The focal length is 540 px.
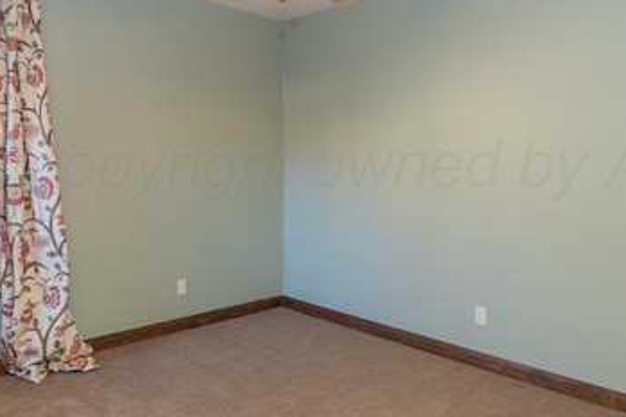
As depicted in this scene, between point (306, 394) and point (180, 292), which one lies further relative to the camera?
point (180, 292)

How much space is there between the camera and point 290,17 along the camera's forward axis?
468 cm

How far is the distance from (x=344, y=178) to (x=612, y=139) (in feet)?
6.43

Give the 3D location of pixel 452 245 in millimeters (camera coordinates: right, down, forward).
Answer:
(939, 240, 3813)

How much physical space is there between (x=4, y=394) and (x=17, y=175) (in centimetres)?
125

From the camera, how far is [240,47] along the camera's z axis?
453 cm

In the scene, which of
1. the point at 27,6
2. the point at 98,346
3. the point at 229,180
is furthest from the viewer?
the point at 229,180

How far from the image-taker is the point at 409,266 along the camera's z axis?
4.07 meters

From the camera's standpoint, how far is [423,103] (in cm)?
389

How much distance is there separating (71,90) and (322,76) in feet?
6.66

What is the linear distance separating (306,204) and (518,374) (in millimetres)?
2105

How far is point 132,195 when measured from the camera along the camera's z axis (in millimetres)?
3907

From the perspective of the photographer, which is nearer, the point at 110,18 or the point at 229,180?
the point at 110,18

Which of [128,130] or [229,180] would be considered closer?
[128,130]

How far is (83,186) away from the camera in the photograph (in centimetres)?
363

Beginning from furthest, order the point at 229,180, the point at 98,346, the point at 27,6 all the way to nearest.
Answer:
the point at 229,180 → the point at 98,346 → the point at 27,6

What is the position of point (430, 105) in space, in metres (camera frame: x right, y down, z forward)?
(0.82, -0.74, 3.85)

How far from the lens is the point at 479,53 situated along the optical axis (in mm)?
3574

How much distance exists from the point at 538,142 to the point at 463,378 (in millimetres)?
1514

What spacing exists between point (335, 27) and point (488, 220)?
1998mm

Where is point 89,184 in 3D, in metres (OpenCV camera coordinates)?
(-1.55, -0.17, 3.66)

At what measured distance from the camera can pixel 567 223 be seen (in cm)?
329

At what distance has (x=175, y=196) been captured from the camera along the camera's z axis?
4.18 metres
